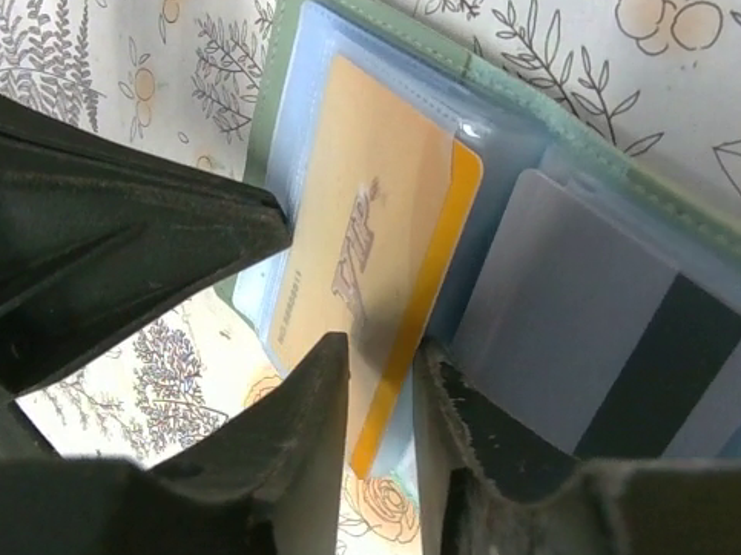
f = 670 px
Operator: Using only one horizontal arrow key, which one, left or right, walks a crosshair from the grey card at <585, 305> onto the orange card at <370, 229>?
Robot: left
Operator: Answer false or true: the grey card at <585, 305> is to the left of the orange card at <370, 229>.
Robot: false
